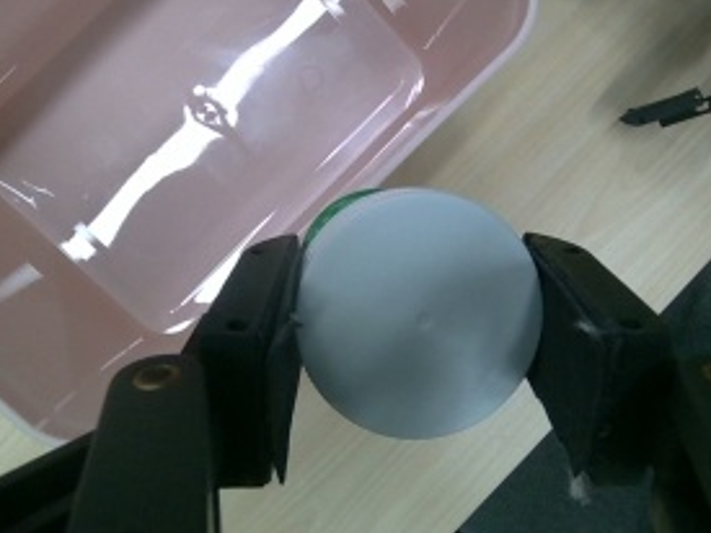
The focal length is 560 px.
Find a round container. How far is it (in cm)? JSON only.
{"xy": [417, 283], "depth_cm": 8.9}
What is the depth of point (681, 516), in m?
0.065
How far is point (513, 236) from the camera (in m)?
0.091
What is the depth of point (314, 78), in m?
0.297
